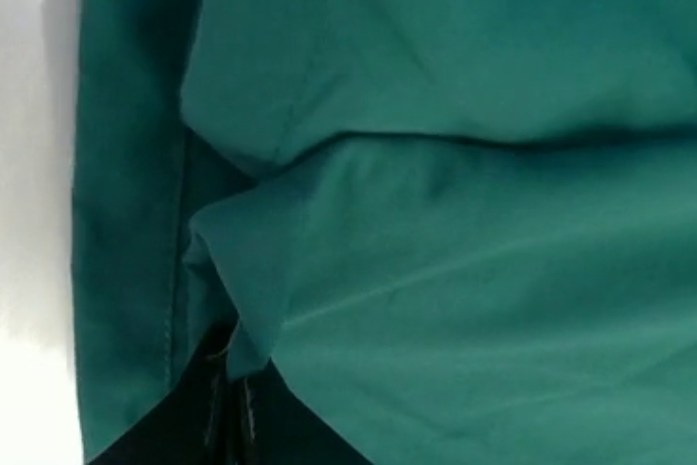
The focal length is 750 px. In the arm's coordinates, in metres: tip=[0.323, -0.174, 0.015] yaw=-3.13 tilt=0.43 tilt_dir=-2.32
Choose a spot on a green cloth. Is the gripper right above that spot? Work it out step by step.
Green cloth: pixel (513, 52)
Where the gripper would land: (223, 346)
Gap right in the picture ≈ 0.057 m
Gap up in the picture ≈ 0.055 m
Picture right, in the arm's axes = (cos(yaw), sin(yaw)) = (cos(-3.13), sin(-3.13)) = (-1.000, -0.012)
Picture up, in the arm's axes = (-sin(yaw), cos(yaw)) = (0.012, -1.000)
Move = gap right * picture right + gap up * picture up = 0.057 * (-1.000, -0.012) + 0.055 * (0.012, -1.000) = (-0.056, -0.056) m
Goal = tip + move = (0.323, -0.174) + (-0.056, -0.056) = (0.267, -0.230) m
Length of the move = sqrt((-0.056)^2 + (-0.056)^2) = 0.079 m
Lined up (within 0.02 m)? 0.079 >= 0.02, so no
